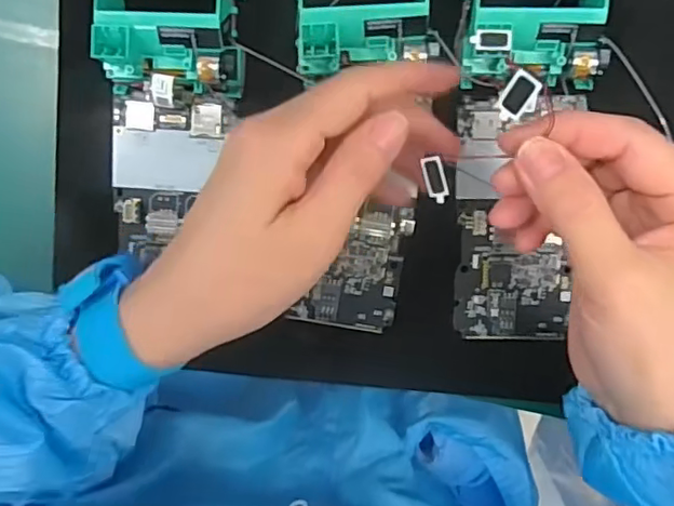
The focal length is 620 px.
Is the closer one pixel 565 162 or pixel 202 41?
pixel 565 162

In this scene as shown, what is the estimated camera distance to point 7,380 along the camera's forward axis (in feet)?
0.788

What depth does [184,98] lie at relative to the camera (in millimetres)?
340

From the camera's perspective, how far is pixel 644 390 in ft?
0.752

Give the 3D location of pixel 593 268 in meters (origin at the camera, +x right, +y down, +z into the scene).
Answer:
(0.090, 0.005, 0.218)

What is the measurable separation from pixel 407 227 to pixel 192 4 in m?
0.170

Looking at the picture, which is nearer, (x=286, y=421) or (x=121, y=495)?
(x=121, y=495)

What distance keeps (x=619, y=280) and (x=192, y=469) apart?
24.3 centimetres

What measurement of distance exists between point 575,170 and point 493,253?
12.6 cm

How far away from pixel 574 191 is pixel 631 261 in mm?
31

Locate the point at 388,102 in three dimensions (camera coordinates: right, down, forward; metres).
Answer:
(0.020, -0.060, 0.246)

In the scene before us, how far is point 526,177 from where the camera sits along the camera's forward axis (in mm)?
228

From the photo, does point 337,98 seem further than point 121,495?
No

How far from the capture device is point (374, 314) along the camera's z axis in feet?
1.154

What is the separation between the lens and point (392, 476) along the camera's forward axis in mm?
334

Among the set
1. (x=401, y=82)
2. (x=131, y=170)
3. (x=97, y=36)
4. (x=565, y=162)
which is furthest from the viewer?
(x=131, y=170)

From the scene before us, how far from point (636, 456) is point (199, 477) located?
0.724 ft

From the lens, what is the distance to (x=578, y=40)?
0.300 meters

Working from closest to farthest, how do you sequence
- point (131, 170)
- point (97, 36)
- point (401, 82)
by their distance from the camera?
point (401, 82) < point (97, 36) < point (131, 170)

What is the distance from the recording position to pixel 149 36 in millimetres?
306

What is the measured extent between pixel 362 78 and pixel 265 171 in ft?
0.174

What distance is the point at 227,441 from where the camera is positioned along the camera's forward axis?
1.212 feet

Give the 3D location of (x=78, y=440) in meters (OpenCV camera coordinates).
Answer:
(-0.106, 0.077, 0.255)
